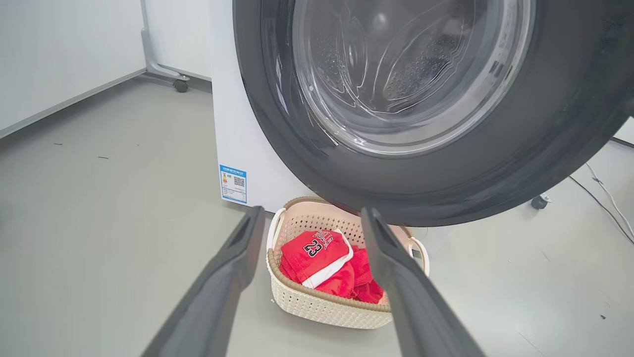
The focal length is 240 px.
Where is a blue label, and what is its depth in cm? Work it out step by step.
Location: (232, 184)
Edges: (220, 185), (246, 184)
Apparent span = sqrt((246 - 220)**2 + (185 - 184)**2) = 26 px
Physical span ~ 6.6 cm
Depth = focal length * physical span / apparent span = 240 * 6.6 / 26 = 60.9 cm
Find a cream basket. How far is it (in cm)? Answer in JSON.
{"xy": [321, 305], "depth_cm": 40.4}
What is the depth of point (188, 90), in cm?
104.6
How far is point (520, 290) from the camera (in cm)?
57.7
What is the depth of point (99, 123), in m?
0.727
